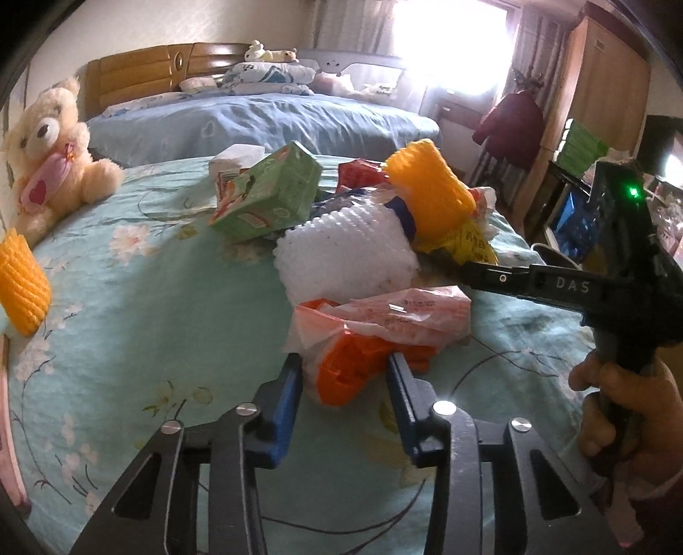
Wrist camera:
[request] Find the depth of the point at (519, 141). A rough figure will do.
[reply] 59in
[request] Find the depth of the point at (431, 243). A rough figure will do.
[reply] 8in
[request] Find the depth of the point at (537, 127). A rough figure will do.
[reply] 53in
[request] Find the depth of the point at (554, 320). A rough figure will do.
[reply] 8in
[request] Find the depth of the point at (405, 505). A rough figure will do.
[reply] 4in
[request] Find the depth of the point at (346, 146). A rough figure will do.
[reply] 25in
